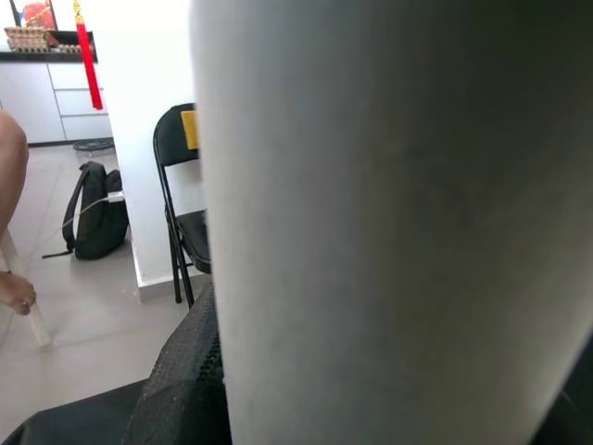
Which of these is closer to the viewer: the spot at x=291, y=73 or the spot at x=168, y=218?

The spot at x=291, y=73 and the spot at x=168, y=218 differ in depth, and the closer of them is the spot at x=291, y=73.

